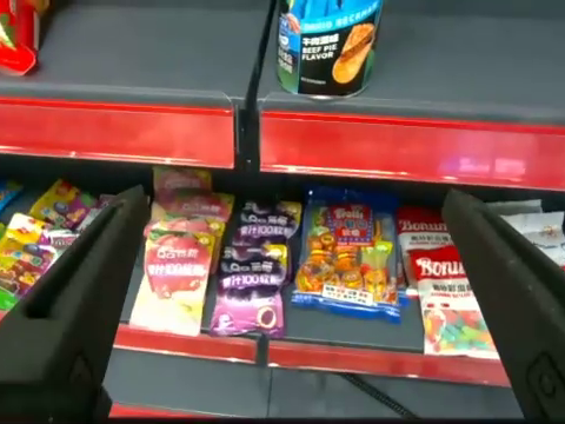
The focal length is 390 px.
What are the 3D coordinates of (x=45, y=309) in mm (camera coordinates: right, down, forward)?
(-50, 21, 79)

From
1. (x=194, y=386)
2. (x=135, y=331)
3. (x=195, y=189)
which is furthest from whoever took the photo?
(x=194, y=386)

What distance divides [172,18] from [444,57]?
22.6 cm

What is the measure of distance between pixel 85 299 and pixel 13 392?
0.022 metres

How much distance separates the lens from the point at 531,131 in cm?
24.2

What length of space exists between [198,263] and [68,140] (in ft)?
1.189

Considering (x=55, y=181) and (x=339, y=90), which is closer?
(x=339, y=90)

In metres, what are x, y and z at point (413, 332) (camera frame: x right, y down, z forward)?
(0.195, 0.181, 0.578)

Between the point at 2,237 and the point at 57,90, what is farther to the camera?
the point at 2,237

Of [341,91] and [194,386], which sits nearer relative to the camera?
[341,91]

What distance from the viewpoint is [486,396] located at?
0.897 meters

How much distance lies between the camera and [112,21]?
0.330m

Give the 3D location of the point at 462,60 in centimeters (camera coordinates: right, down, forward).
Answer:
(13.1, -11.0, 28.8)

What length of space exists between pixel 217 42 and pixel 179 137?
0.313 feet

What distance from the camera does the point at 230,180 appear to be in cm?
74.8

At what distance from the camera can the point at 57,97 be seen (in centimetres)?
26.6

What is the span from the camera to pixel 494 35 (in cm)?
31.6

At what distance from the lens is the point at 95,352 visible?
0.085m

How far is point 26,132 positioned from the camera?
0.272 m

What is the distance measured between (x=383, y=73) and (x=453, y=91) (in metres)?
0.048

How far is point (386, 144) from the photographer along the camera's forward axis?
250 mm

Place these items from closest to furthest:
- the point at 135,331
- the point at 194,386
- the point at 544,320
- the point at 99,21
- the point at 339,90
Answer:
the point at 544,320
the point at 339,90
the point at 99,21
the point at 135,331
the point at 194,386

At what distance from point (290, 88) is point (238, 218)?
0.452 metres
